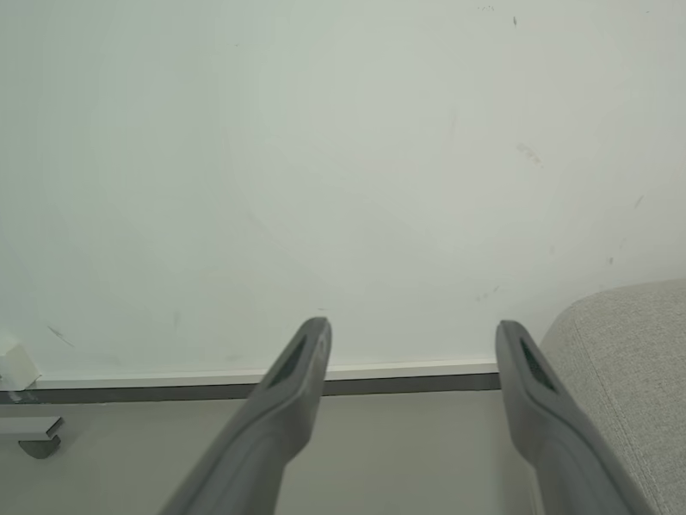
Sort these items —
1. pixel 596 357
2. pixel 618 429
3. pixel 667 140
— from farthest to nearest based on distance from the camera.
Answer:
pixel 667 140
pixel 596 357
pixel 618 429

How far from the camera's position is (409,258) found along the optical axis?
27.05 inches

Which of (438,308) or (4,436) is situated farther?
(4,436)

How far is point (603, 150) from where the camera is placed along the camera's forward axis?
1.809 ft

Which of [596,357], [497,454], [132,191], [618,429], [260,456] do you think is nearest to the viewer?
[260,456]

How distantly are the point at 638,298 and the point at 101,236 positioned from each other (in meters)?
0.817

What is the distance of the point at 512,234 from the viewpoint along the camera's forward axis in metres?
0.630

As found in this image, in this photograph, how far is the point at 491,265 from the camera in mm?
660

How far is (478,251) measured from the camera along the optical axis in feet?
2.149

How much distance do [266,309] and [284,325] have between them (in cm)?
4.3

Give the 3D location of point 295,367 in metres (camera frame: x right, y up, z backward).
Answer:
(-0.010, -0.024, -0.093)

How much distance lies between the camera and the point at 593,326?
1.182 feet

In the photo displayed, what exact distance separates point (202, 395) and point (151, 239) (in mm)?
344

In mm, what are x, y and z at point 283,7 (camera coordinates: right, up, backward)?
(-72, 315, -583)

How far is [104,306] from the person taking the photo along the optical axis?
2.841ft

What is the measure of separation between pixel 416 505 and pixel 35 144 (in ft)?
2.647

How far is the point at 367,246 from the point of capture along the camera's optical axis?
69.4cm

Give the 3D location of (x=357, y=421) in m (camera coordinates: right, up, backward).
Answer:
(0.024, -0.304, -0.764)

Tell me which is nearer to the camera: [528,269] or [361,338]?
[528,269]

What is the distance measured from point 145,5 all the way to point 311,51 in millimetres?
222

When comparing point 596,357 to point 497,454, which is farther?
point 497,454

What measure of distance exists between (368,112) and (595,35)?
12.04 inches

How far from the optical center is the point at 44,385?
973mm
